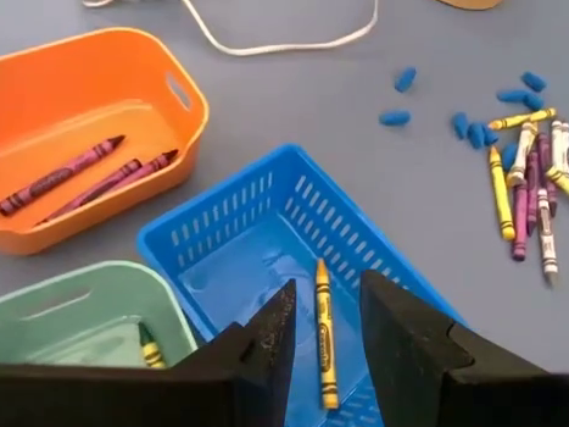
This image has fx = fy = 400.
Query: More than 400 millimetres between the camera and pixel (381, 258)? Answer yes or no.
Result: No
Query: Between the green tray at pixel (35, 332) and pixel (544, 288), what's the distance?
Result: Somewhere around 343 millimetres.
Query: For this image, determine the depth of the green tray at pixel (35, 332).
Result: Close to 199 millimetres.
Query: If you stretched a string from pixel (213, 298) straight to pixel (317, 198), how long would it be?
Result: They're about 90 millimetres apart.
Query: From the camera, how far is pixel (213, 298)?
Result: Pixel (213, 298) sits about 246 millimetres away.
